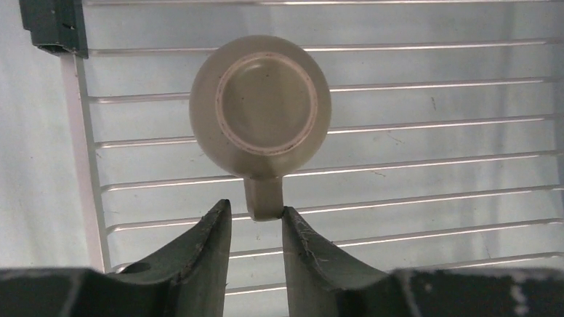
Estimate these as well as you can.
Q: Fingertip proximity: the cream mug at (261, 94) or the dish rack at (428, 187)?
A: The cream mug
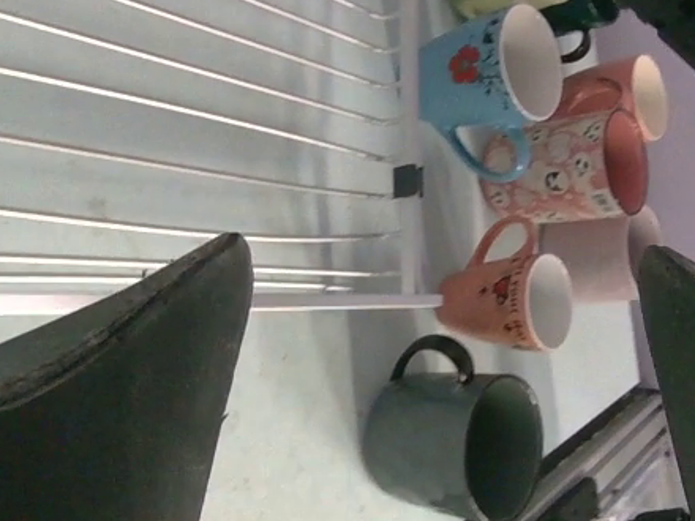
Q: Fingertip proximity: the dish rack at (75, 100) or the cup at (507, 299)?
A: The dish rack
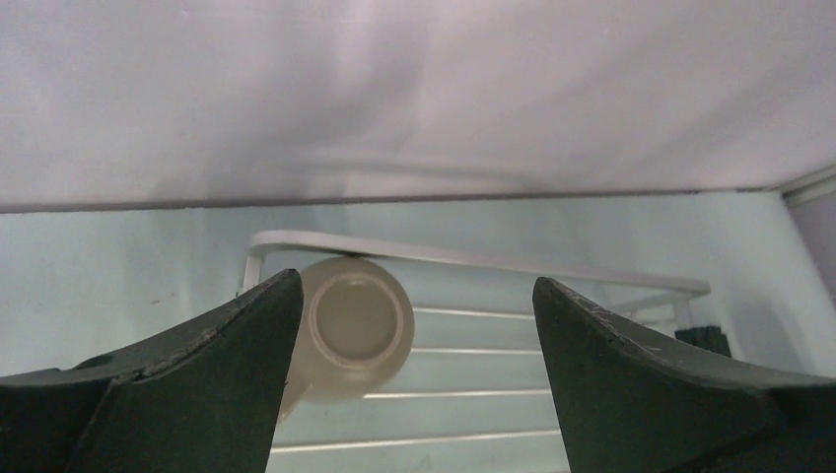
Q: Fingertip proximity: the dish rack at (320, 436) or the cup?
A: The cup
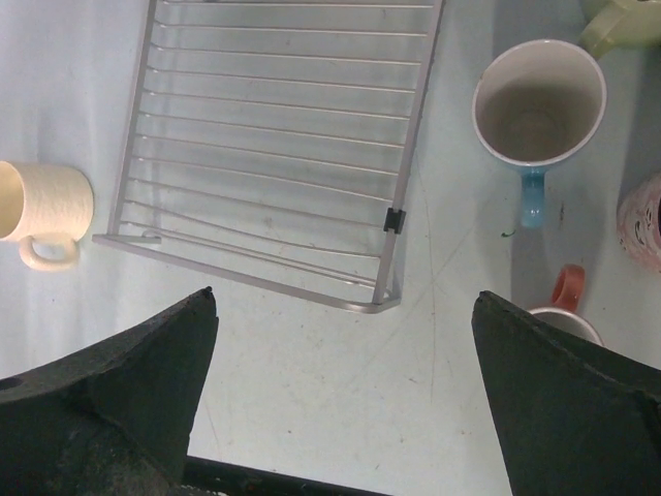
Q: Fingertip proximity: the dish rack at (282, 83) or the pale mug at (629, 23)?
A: The pale mug
